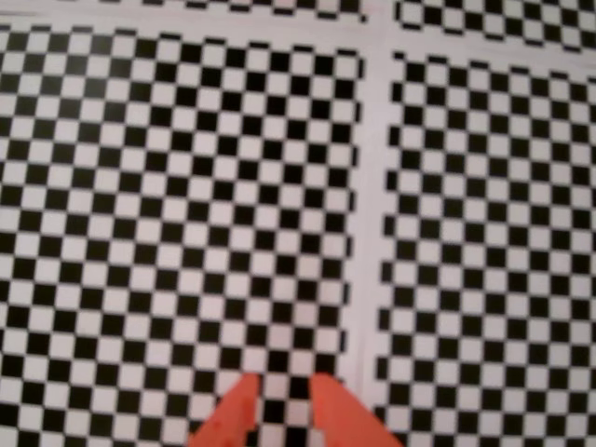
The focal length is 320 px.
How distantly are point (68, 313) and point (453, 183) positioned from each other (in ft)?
0.384

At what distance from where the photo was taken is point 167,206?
0.093 m

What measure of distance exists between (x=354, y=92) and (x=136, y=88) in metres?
0.064

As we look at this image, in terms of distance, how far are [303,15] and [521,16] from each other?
2.73 inches

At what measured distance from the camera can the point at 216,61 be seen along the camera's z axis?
0.310 ft

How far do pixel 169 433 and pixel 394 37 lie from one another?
5.20 inches

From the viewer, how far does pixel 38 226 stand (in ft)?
0.300

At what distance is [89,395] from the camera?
9.1 cm

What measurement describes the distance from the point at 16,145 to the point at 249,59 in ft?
0.234

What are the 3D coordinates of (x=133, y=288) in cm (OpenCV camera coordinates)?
(-4.6, 1.7, 9.2)

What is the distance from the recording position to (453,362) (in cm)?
9.5

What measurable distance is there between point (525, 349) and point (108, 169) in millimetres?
133

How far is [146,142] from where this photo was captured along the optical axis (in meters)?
0.093

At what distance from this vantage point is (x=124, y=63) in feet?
0.307

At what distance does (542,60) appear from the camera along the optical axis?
99 mm

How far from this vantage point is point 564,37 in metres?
0.100

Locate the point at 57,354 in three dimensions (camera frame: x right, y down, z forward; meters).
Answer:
(-0.067, 0.035, 0.090)

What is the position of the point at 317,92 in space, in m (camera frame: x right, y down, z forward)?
(0.006, -0.040, 0.096)
